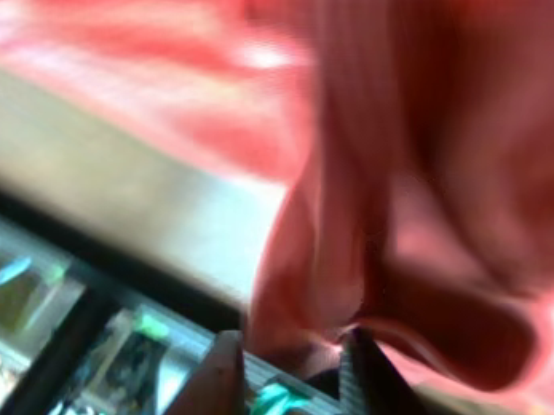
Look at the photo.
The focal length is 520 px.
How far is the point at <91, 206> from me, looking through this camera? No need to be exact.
0.25 m
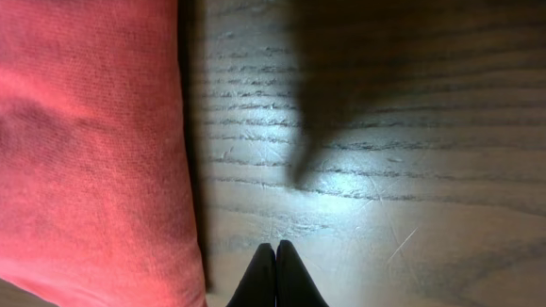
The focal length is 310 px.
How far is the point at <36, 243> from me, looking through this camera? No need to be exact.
0.09 m
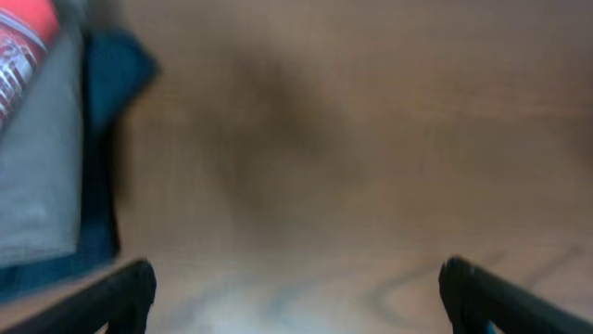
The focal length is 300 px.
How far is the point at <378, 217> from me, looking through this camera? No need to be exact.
0.36 m
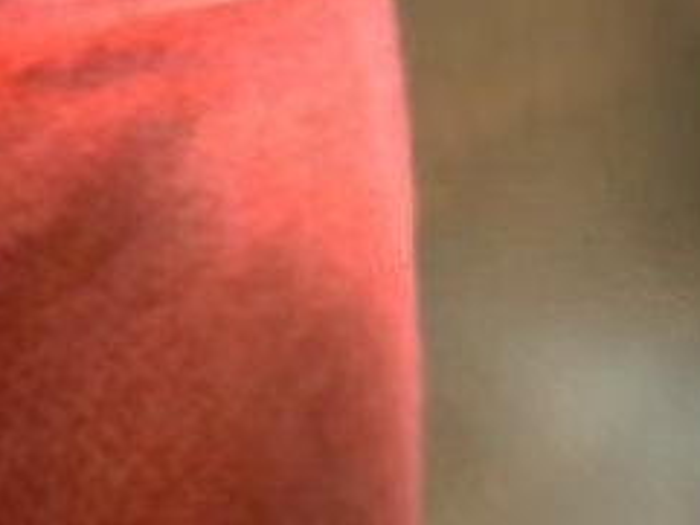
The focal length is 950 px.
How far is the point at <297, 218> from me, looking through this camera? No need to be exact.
0.26 m
